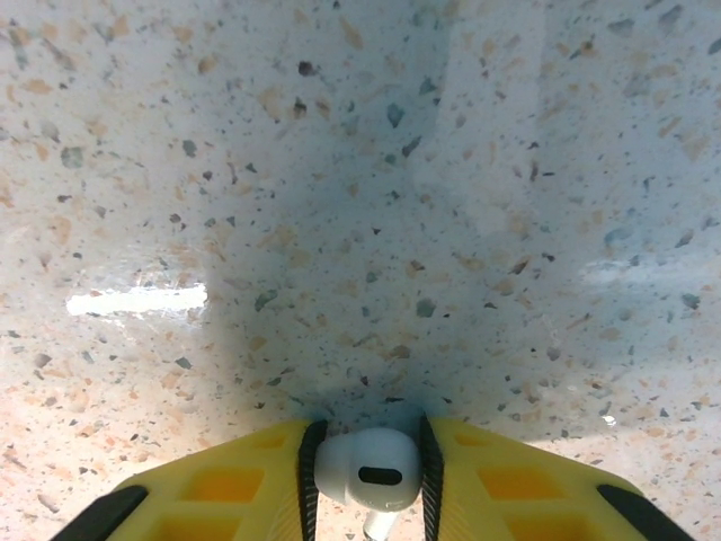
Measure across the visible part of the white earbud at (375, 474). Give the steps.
Physical size ≈ 1.8 cm
Edges: (336, 436), (408, 506)
Size in the image = sqrt((408 - 336)^2 + (506 - 436)^2) = 100 px
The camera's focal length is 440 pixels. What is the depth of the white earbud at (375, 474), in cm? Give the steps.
Distance from the camera = focal length * physical size / size in the image = 440 * 1.8 / 100 = 7.9 cm
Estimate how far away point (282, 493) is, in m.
0.06
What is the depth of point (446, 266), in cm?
7.7
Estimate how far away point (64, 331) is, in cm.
7.9
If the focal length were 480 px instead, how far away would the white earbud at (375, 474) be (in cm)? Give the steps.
Distance from the camera = focal length * physical size / size in the image = 480 * 1.8 / 100 = 8.6 cm
